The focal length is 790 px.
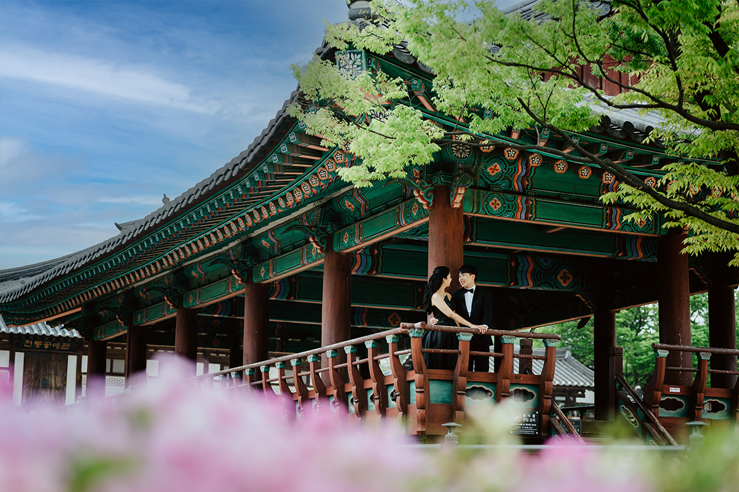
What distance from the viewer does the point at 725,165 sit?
26.9 ft

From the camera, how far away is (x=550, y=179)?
32.3 feet

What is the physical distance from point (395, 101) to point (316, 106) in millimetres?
805

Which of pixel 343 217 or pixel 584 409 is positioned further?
pixel 584 409

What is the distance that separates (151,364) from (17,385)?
3.99 meters

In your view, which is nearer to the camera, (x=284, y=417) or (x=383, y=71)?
(x=284, y=417)

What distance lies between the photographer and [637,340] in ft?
102

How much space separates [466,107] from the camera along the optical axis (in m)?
7.75

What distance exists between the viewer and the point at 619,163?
9422mm

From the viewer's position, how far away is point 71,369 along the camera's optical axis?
77.0ft

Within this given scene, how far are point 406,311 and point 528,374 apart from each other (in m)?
10.2

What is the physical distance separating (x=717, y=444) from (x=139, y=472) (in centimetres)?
68

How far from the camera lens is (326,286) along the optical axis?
35.7 ft

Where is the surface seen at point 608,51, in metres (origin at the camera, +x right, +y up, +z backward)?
(2.23, 1.82, -7.34)

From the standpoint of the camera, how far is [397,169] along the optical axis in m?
7.31

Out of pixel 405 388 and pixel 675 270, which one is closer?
pixel 405 388

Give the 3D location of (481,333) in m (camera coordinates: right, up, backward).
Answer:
(1.08, -0.84, -7.57)

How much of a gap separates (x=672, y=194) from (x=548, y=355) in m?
2.86

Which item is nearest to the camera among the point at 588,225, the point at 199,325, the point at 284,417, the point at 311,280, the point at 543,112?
the point at 284,417

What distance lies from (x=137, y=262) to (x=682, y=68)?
1114 centimetres

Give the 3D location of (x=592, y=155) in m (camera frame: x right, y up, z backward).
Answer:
(1.98, 0.80, -7.00)

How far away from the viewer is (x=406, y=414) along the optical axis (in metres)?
7.70

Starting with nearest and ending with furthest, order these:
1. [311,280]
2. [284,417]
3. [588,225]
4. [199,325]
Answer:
[284,417]
[588,225]
[311,280]
[199,325]
